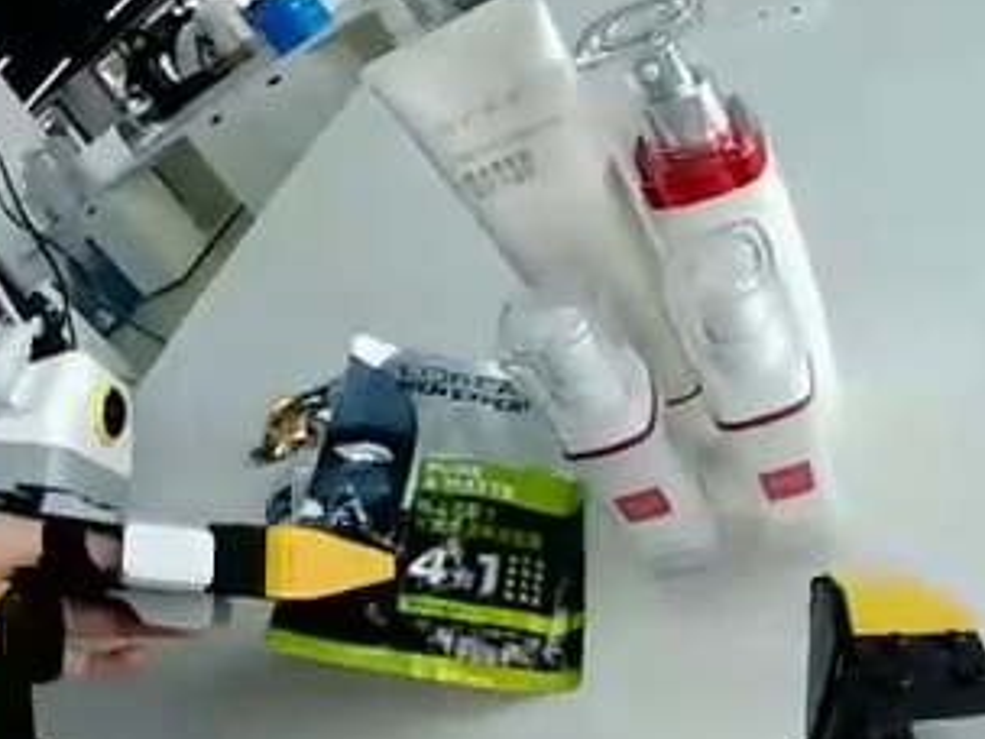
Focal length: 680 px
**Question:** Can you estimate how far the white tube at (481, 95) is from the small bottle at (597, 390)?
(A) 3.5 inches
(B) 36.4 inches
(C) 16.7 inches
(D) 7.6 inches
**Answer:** (A)

